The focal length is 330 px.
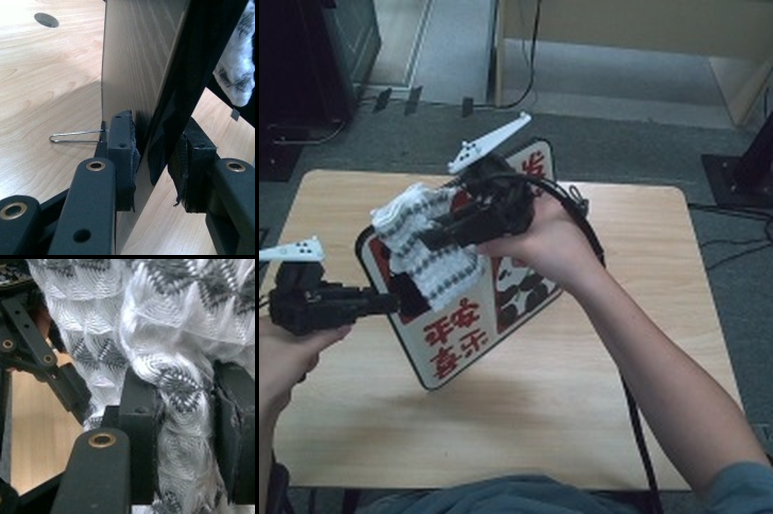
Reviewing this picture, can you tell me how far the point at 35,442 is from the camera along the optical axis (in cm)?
43.3

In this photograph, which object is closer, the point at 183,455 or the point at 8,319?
the point at 183,455

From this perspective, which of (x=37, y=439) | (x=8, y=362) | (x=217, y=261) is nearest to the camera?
(x=217, y=261)

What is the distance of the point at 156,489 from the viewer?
89 millimetres

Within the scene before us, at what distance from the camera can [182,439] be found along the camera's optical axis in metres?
0.084

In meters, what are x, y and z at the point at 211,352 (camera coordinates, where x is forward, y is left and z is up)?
(0.085, -0.022, 0.009)

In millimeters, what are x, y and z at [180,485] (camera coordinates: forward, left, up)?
(87, -14, -26)

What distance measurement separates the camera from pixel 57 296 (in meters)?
0.088

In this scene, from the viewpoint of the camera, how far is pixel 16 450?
0.435 metres

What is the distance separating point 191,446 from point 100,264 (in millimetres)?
50

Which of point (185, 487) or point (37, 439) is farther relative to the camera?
point (37, 439)

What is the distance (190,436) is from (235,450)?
0.041ft

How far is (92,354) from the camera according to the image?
95mm

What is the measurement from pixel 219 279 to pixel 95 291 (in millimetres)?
31

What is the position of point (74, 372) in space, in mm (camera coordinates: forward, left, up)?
(189, 29, 8)

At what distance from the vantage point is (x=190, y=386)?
81 mm

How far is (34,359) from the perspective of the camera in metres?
0.191

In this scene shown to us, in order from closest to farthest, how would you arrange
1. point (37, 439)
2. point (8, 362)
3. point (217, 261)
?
point (217, 261), point (8, 362), point (37, 439)

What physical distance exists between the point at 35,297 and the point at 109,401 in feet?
0.437

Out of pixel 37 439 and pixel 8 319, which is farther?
pixel 37 439

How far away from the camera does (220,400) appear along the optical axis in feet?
0.271

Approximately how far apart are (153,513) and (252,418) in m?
0.042

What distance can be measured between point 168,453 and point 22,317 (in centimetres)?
14.1
